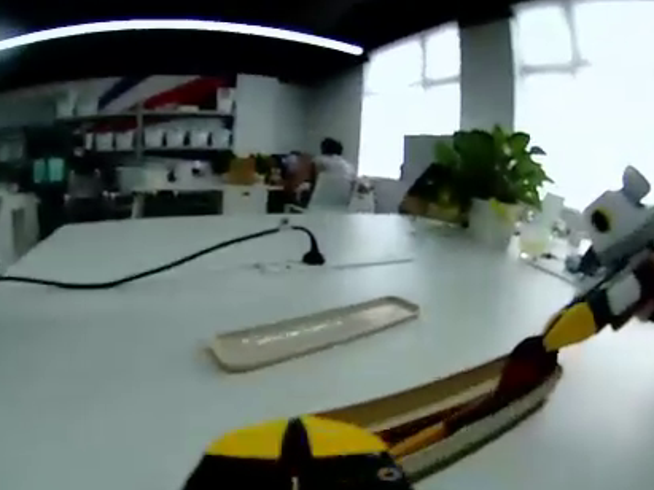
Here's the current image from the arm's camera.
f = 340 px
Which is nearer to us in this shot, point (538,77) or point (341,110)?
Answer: point (538,77)
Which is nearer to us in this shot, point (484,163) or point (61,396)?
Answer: point (61,396)
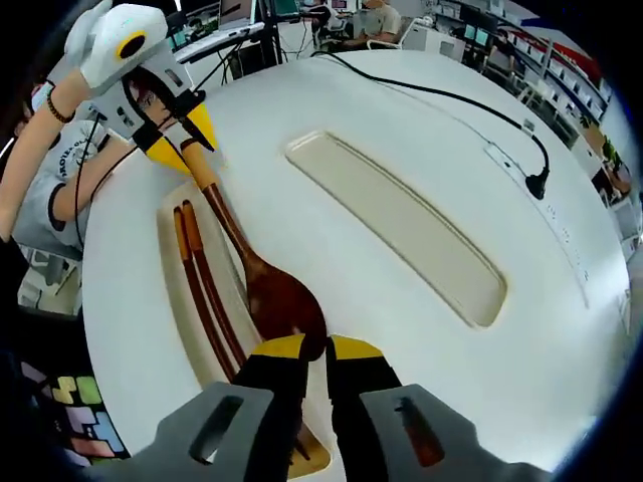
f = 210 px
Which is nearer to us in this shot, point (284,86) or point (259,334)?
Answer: point (259,334)
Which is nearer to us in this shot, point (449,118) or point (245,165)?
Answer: point (245,165)
